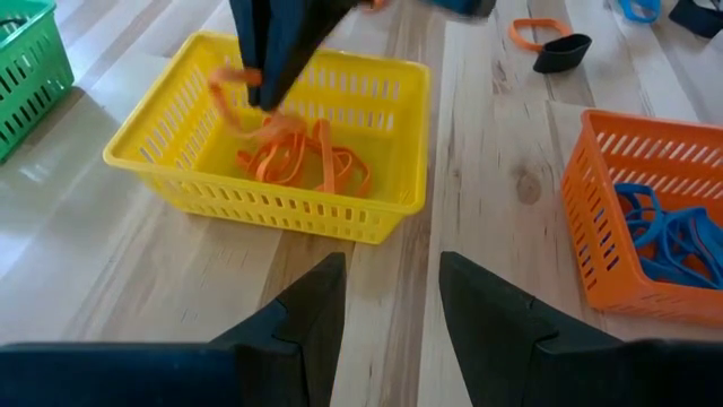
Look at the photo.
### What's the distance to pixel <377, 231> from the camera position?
I'd estimate 19.2 centimeters.

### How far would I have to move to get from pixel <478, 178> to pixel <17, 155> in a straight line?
Estimated: 30.5 centimeters.

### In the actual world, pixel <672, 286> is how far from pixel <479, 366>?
Approximately 13.0 centimeters.

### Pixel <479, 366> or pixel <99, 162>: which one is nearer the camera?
Pixel <479, 366>, by the look of it.

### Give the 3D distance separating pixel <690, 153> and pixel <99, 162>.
Looks like 37.5 centimeters.

